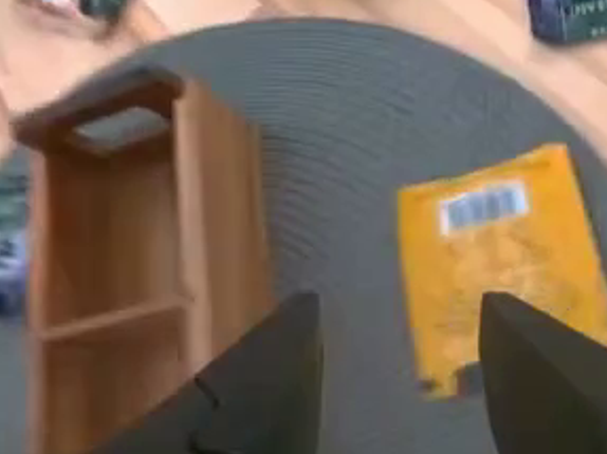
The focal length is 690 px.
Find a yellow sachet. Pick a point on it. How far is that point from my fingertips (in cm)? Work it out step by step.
Where the fingertips would meet: at (407, 321), depth ≈ 10.9 cm
Yellow sachet: at (495, 224), depth ≈ 23.1 cm
Ahead = object depth - fingertip depth = 23.1 - 10.9 = 12.2 cm
Right of the fingertips ≈ 4.2 cm
Down from the fingertips ≈ -1.2 cm
Straight-line distance = √(ahead² + right² + down²) = √(12.2² + 4.2² + (-1.2)²) = 13.0 cm
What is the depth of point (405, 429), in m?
0.233
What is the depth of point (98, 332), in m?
0.243
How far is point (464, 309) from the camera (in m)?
0.231
